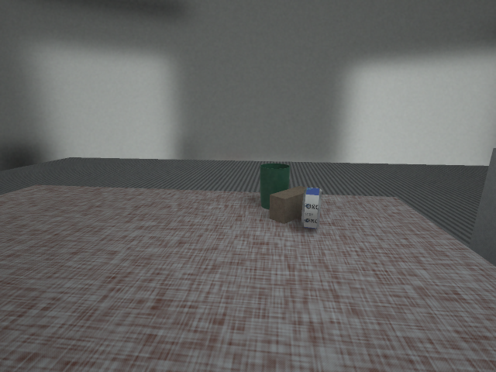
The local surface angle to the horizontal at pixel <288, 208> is 90 degrees.
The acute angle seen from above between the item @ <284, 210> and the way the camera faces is 47 degrees.
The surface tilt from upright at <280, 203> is 0 degrees.
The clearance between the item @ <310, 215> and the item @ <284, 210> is 0.012 m.
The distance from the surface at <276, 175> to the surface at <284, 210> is 0.102 m.
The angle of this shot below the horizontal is 15 degrees.
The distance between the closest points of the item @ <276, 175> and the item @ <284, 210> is 0.014 m.
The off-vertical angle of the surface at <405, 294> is 90 degrees.
